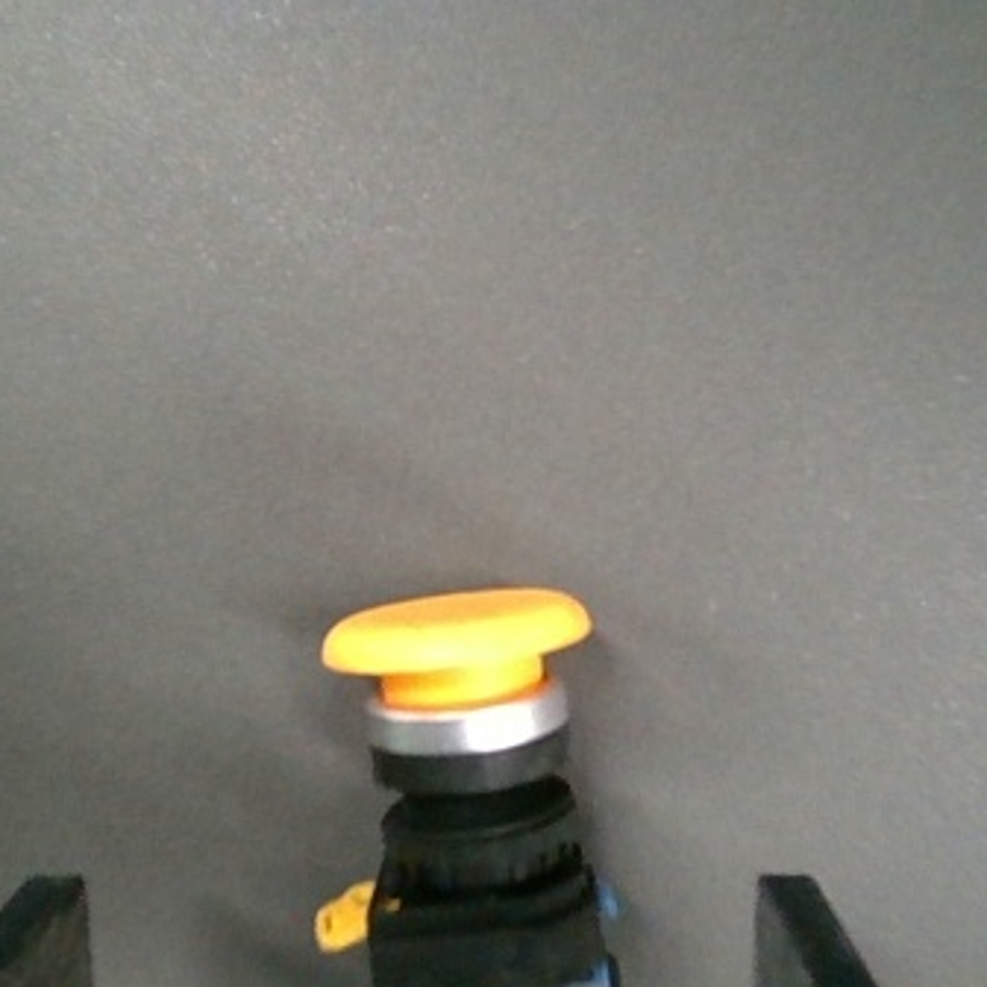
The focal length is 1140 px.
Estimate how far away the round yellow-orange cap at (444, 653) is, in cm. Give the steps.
Actual size ~ 3.6 cm
Edges: (334, 669), (590, 632)
Size in pixels = sqrt((590 - 334)**2 + (669 - 632)**2) = 259 px
Depth = focal length * actual size / size in pixels = 1140 * 3.6 / 259 = 15.8 cm
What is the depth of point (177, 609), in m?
0.183
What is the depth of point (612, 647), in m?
0.181
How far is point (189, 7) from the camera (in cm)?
18.4
